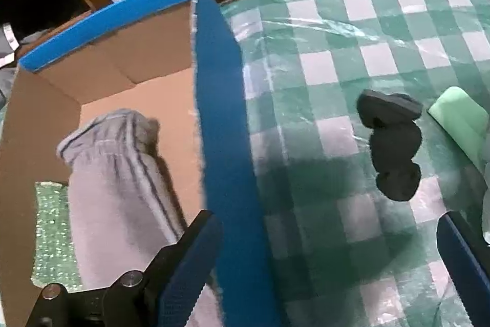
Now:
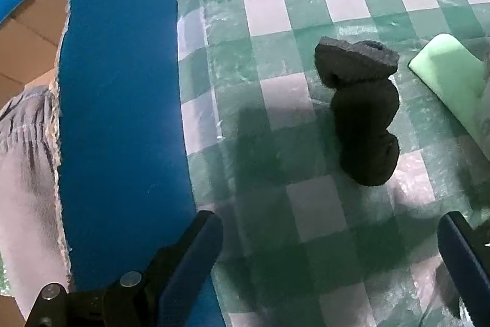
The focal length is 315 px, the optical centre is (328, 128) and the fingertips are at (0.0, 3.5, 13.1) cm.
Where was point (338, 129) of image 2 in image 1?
[374, 159]
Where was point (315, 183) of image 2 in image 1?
[357, 199]
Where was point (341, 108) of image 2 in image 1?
[376, 144]
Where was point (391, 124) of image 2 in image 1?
[415, 156]
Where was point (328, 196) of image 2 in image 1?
[368, 209]
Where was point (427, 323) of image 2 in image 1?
[442, 309]
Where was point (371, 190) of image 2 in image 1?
[400, 205]
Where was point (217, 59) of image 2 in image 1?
[281, 102]
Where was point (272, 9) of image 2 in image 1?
[322, 64]
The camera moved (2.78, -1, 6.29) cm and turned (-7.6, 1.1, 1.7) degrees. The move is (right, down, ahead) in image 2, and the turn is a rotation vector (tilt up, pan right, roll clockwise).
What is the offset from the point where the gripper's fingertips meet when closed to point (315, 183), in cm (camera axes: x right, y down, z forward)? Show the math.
Same point in image 1: (357, 199)
Lens distortion: small
Without the rotation = (357, 199) rotated by (7.6, -1.1, -1.7) degrees = (352, 155)
Disparity in x = 352 − 315 = 37 px
Pixels from centre = 352 − 328 = 24 px
Depth = (focal length × move right − pixels from centre × move ahead) ÷ disparity = (315 × 2.78 − 24 × 6.29) ÷ 37 = (875.7 − 150.96) ÷ 37 = 724.74 ÷ 37 = 19.6 cm
Right of the camera = (x − centre x) × depth ÷ focal length = (315 − 328) × 19.6 ÷ 315 = -0.8 cm
Down from the camera = (y − centre y) × depth ÷ focal length = (183 − 128) × 19.6 ÷ 315 = 3.4 cm
Offset = (right, down, depth) − fingertips = (-0.8, 3.4, 19.6) − (0.0, 3.5, 13.1) = (-0.8, -0.1, 6.5) cm
Between the fingers? no
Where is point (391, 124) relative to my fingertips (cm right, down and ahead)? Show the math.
Same point in image 1: (415, 156)
Lens distortion: too large to triangulate
Estimated depth ≈ 20.3 cm
Right of the camera = (x − centre x) × depth ÷ focal length = (391 − 328) × 20.3 ÷ 315 = 4.1 cm
Down from the camera = (y − centre y) × depth ÷ focal length = (124 − 128) × 20.3 ÷ 315 = -0.3 cm
Offset = (right, down, depth) − fingertips = (4.1, -0.3, 20.3) − (0.0, 3.5, 13.1) = (4.1, -3.8, 7.2) cm
Between the fingers? no
